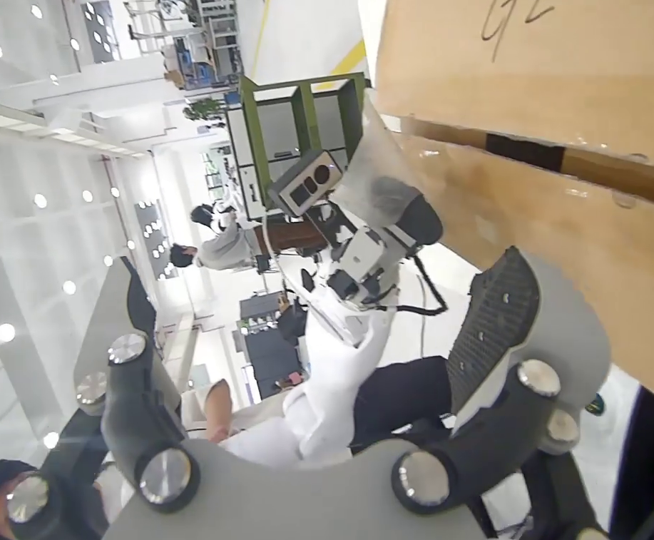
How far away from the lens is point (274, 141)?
2010mm

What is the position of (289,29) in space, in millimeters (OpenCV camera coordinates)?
(-373, -2267, 3000)

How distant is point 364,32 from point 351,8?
1.579m

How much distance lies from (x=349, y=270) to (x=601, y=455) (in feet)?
2.519

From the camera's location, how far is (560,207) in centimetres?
18.1

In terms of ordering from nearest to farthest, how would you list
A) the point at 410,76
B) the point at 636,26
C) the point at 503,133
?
the point at 636,26
the point at 503,133
the point at 410,76

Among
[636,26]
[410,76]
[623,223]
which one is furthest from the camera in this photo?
[410,76]

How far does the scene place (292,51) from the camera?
3074 mm

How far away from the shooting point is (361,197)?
27.3cm

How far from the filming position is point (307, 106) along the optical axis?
1.693m

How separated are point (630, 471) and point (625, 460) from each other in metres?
0.029

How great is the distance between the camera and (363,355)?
47.3cm

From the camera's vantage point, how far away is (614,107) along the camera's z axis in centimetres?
13.8

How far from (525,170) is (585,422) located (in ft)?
2.461

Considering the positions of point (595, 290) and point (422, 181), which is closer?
point (595, 290)

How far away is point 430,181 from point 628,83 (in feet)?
0.565

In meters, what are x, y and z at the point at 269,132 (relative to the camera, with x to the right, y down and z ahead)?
(-0.369, -0.825, 1.982)

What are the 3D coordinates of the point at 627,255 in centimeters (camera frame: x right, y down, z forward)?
(13.8, -0.6, 15.7)

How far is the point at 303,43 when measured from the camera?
8.957 feet

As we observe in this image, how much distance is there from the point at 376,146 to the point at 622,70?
15.8cm

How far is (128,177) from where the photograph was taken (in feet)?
19.275

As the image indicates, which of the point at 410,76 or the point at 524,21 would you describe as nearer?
the point at 524,21

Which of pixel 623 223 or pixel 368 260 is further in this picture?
pixel 368 260
